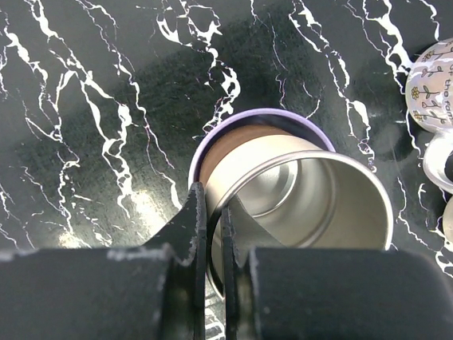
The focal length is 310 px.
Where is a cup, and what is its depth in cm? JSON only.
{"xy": [438, 85], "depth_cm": 23.9}
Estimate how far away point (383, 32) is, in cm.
28.1
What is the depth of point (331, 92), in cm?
29.2
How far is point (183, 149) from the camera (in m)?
0.307
